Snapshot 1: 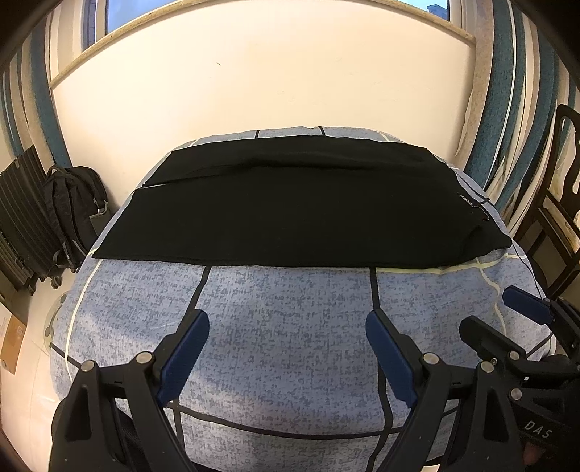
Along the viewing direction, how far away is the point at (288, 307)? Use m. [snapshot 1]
0.208 metres
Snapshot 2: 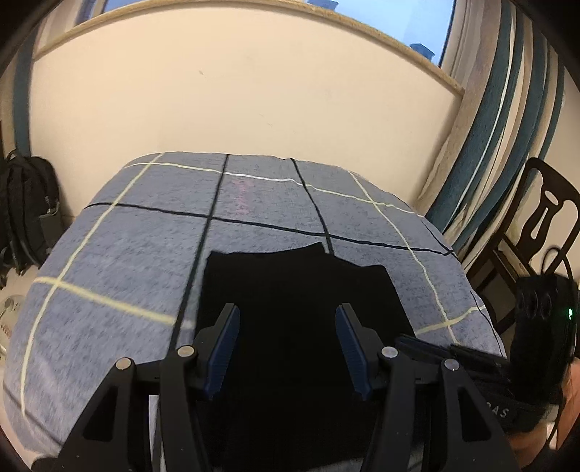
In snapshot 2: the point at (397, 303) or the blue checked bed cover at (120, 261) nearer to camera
The blue checked bed cover at (120, 261)
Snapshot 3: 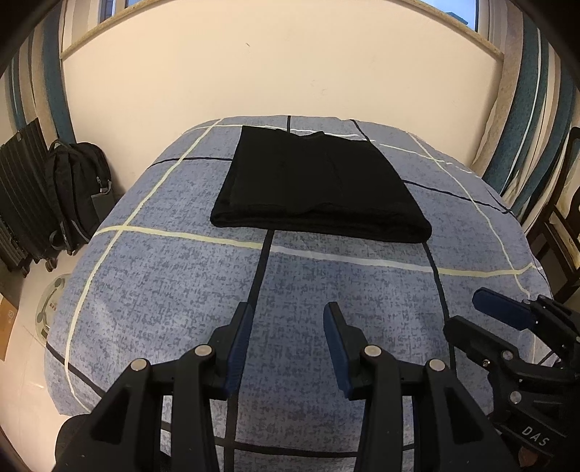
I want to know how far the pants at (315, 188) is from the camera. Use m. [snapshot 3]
0.205 metres
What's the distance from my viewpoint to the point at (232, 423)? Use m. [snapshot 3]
0.098 metres
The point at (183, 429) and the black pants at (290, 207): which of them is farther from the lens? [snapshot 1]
The black pants at (290, 207)
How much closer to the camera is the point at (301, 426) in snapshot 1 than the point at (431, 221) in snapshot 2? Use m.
0.526 metres
